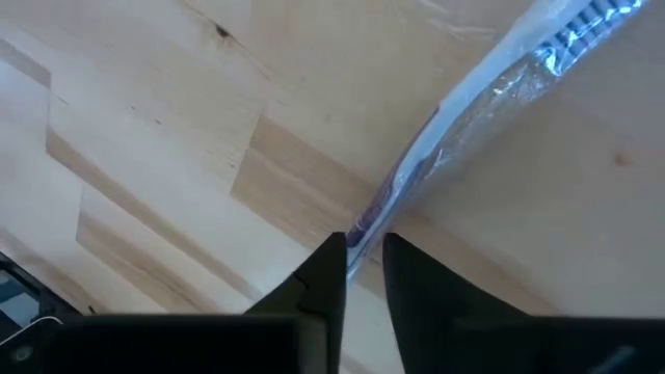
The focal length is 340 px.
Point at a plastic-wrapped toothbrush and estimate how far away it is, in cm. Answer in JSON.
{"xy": [479, 107], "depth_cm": 9.3}
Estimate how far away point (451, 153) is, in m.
0.10
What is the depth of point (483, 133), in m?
0.10
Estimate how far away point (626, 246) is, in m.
0.09
